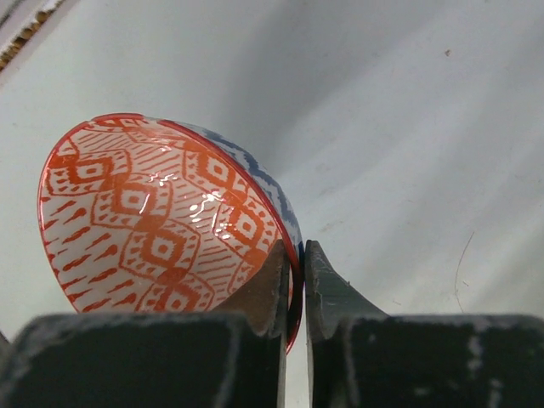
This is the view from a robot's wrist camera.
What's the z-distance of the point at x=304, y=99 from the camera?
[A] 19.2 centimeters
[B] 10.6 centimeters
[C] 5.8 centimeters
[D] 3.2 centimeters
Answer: A
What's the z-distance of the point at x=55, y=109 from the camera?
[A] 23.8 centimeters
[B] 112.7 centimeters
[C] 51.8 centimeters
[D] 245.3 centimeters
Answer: A
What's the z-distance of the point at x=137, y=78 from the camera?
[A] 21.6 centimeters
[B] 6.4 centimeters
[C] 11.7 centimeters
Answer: A
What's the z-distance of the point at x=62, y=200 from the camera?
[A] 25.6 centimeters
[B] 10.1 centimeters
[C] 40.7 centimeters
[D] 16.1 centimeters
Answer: D
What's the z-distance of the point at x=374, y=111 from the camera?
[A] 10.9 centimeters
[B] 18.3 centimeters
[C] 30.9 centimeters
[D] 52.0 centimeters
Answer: B
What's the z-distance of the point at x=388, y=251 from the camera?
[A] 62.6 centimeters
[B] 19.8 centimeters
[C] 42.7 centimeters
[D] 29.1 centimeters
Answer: B
